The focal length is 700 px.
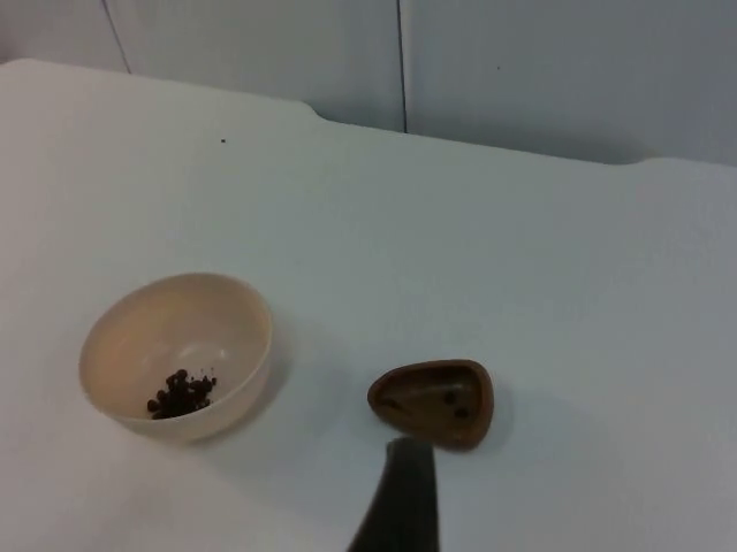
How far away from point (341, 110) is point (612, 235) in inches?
14.31

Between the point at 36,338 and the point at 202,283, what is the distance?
0.581 feet

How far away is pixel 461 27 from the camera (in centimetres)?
70.8

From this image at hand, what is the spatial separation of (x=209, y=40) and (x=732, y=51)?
1.861 ft

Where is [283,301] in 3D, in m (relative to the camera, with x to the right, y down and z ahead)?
(-0.076, 0.005, 0.638)

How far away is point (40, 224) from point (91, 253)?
0.276ft

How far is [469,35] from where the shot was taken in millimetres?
711

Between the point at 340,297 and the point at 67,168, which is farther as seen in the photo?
the point at 67,168

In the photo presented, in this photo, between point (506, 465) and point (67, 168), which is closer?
point (506, 465)

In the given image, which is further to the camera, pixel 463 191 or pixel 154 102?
pixel 154 102

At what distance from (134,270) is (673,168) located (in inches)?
21.58

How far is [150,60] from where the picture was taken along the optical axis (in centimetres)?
91.3

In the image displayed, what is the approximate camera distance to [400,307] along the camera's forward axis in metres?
0.621

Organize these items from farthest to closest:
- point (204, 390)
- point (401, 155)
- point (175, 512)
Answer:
point (401, 155) > point (204, 390) > point (175, 512)

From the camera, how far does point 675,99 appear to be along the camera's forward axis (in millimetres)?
680

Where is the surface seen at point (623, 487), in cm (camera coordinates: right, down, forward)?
(17.6, 13.2, 48.7)

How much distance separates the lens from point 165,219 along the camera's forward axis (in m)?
0.733

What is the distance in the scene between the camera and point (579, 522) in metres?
0.472

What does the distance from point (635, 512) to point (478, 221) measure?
315 millimetres

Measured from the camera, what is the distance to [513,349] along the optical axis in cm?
57.8

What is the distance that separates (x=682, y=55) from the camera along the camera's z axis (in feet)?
2.117

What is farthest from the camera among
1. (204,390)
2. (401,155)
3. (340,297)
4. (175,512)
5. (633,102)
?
(401,155)

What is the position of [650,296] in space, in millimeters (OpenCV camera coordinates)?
(242, 0, 604)
